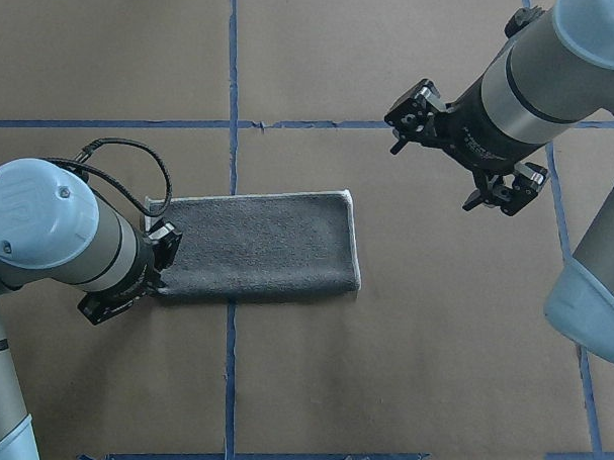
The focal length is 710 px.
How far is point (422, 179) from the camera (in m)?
0.873
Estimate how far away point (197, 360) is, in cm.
79.4
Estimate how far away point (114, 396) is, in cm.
78.0
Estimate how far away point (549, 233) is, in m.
0.849
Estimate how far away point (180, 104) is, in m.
0.908
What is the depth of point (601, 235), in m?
0.474
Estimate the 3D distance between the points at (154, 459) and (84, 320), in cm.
17.2
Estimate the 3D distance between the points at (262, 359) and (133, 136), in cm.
31.9
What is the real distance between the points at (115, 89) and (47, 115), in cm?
9.3
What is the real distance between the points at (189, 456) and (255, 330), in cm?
15.3
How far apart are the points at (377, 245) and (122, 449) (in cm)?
36.9
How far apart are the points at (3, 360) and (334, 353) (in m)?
0.388
